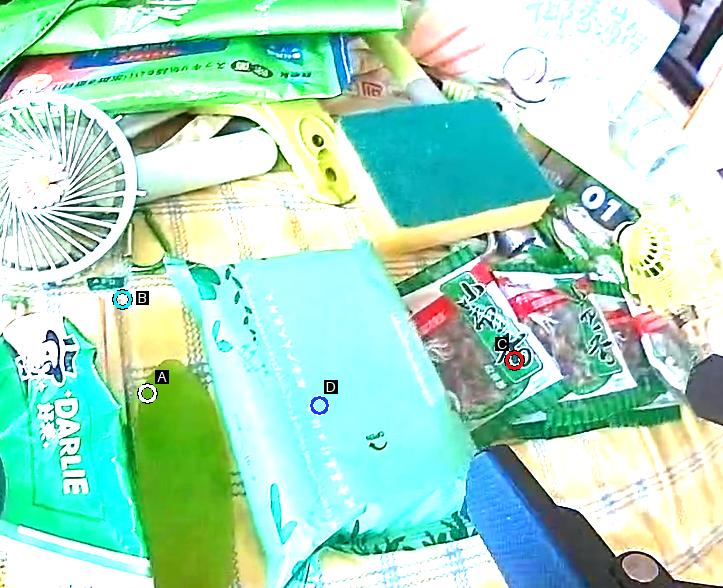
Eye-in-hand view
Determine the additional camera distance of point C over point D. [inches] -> 2.4
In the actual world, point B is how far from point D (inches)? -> 3.9
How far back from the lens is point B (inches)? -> 8.5
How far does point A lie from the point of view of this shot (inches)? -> 7.6
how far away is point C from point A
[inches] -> 6.2
